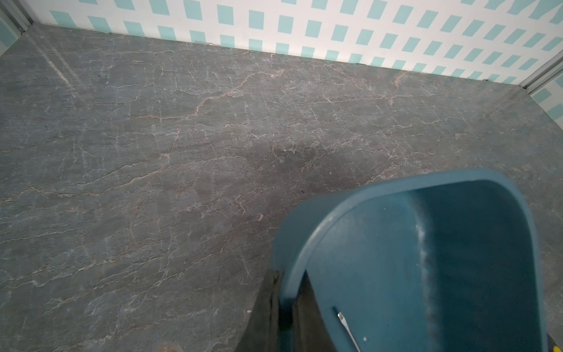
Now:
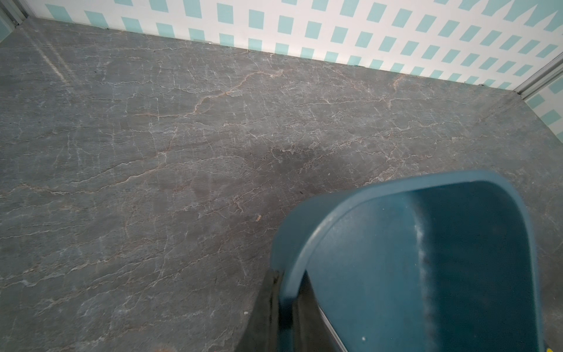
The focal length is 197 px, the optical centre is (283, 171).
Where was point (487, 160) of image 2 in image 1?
[492, 157]
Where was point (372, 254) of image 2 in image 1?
[374, 252]
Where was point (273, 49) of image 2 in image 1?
[273, 49]
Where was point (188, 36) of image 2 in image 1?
[189, 38]
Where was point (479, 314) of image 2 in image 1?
[482, 311]
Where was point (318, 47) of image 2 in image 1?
[318, 45]
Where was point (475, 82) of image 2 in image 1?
[479, 77]
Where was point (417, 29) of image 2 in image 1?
[418, 25]
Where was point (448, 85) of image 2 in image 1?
[451, 81]
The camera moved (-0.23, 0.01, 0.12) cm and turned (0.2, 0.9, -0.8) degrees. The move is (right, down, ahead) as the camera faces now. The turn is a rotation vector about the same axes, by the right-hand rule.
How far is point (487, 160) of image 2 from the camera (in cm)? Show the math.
Match in image 1: (492, 157)
Lens distortion: small
Without the rotation = (492, 157) rotated by (-0.2, -0.9, 0.8) degrees = (486, 161)
Shift in x = 486 - 487 = -1 px, too small to triangulate
Depth ≈ 37.9 cm
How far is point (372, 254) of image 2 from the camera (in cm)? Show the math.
Match in image 1: (374, 252)
Lens distortion: small
Without the rotation = (374, 252) rotated by (-0.2, -0.9, 0.8) degrees = (369, 253)
Shift in x = 369 - 372 = -3 px, too small to triangulate
Depth ≈ 16.0 cm
